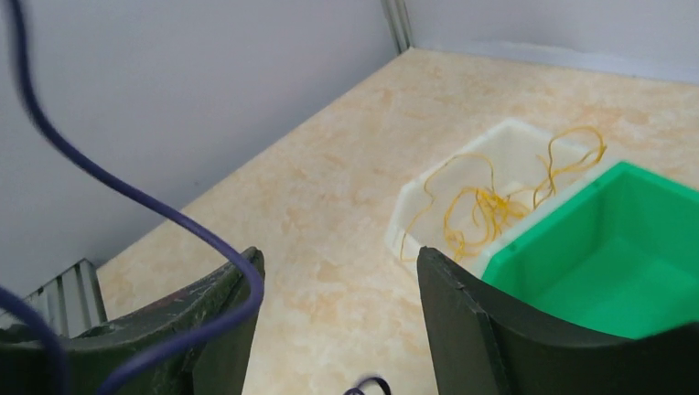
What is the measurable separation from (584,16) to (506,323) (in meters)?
0.629

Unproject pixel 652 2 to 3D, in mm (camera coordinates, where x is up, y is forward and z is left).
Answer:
(240, 479, -373)

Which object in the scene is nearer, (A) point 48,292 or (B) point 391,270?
(B) point 391,270

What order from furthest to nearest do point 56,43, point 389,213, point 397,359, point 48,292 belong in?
point 48,292 > point 56,43 > point 389,213 > point 397,359

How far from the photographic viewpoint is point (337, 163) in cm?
60.0

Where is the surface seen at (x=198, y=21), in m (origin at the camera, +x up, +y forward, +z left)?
(0.275, 0.617, 0.237)

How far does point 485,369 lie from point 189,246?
55.9cm

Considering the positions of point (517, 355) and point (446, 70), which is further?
point (446, 70)

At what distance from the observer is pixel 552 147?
0.356 meters

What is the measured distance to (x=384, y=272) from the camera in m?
0.419

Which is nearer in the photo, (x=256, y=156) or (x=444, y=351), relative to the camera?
(x=444, y=351)

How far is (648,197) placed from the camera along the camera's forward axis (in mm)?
300

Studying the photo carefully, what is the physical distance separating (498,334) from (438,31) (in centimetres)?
80.0

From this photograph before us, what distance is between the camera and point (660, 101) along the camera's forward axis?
1.518 feet

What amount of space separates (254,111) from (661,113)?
0.601 m

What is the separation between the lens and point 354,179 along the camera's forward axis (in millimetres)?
555

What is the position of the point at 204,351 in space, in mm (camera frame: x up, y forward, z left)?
(-33, 85, 31)

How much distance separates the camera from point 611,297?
1.039ft

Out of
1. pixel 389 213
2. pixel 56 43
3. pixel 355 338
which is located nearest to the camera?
pixel 355 338

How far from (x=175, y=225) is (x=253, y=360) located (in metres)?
0.317

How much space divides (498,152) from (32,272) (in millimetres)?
693

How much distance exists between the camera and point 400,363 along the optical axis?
0.341 metres

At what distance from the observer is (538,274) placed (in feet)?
1.046
